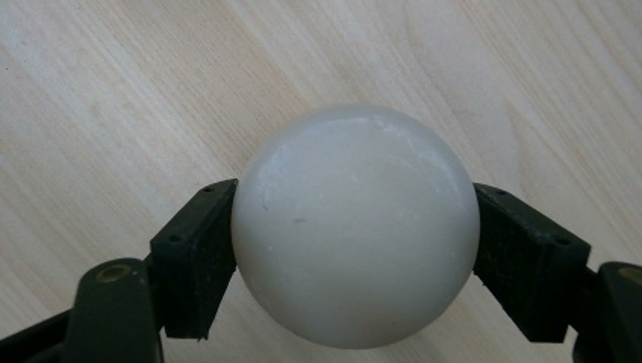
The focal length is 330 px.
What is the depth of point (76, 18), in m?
0.131
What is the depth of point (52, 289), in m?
0.139
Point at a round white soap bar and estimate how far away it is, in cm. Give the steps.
Position in the image: (355, 215)
Opposite edges: (269, 313), (441, 140)
Size in pixels = sqrt((441 - 269)^2 + (313 - 140)^2) = 244 px
Real size: about 6.2 cm
Depth = focal length * real size / size in pixels = 330 * 6.2 / 244 = 8.4 cm
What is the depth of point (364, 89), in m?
0.139
